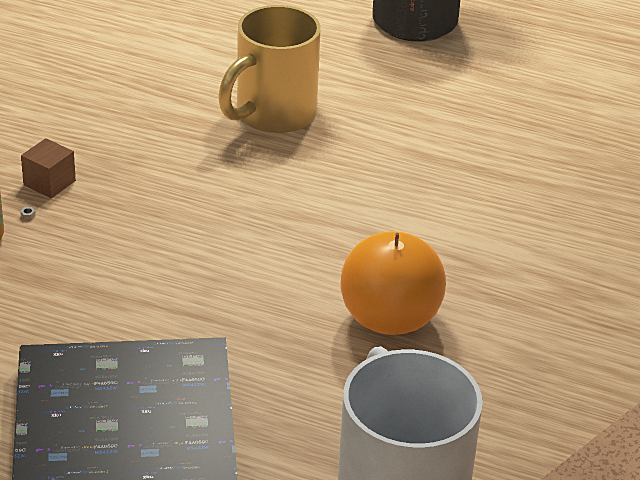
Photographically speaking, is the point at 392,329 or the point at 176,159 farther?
the point at 176,159

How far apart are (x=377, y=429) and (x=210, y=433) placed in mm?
110

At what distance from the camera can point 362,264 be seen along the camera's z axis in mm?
1151

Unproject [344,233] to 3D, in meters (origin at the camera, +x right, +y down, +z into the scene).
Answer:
(0.019, -0.005, 1.271)

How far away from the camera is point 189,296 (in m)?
1.21

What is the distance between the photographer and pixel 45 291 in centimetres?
120.6

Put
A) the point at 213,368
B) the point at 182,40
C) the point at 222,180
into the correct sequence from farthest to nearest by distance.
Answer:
the point at 182,40
the point at 222,180
the point at 213,368

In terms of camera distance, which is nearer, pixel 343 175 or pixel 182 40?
pixel 343 175

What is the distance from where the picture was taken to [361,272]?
45.22 inches

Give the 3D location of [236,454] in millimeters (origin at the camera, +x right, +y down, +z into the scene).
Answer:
(-54, 139, 1089)

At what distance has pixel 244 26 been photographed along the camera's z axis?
1357mm

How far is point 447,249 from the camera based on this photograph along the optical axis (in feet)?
4.14

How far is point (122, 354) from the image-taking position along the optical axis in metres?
1.13

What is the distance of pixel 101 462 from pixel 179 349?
0.374 feet

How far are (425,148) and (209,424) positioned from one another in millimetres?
373

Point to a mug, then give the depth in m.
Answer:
(274,72), 1.333 m

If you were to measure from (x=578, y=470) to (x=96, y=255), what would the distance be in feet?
1.31

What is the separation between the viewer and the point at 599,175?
134.1 centimetres
